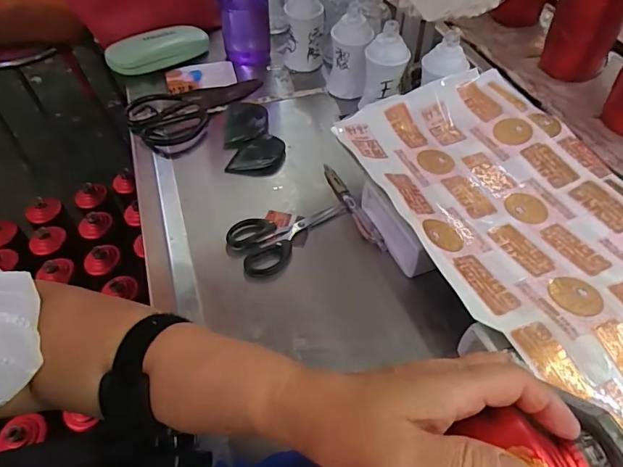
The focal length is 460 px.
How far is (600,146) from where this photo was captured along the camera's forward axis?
52.2 cm

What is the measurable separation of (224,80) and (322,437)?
0.559 metres

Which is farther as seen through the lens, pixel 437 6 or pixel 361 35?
pixel 361 35

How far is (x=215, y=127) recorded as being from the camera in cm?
59.5

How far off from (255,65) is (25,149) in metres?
1.153

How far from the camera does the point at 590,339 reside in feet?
1.109

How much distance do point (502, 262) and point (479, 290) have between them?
0.142 ft

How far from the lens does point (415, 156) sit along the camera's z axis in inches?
19.34

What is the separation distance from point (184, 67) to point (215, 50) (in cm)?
6.3

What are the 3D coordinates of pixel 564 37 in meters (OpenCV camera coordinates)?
(0.332, -0.257, 0.597)

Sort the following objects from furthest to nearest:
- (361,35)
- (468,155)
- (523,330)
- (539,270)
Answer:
1. (361,35)
2. (468,155)
3. (539,270)
4. (523,330)

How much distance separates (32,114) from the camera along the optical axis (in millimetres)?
1714

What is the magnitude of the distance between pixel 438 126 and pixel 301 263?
0.224 m

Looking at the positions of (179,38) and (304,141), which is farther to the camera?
(179,38)

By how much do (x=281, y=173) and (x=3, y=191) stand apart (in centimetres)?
134.2

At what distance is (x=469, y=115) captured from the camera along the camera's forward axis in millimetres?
527

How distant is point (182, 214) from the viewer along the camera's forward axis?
49.7cm

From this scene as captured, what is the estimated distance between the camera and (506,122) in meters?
0.511

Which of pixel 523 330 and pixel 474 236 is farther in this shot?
pixel 474 236

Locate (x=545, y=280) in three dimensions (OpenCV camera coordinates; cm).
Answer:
(19.5, 3.9, 37.8)

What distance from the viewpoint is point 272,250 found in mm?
464

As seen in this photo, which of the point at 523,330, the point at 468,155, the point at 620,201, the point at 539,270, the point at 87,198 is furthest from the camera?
the point at 87,198

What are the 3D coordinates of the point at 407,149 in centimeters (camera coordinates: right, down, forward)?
(10.5, -9.2, 49.7)
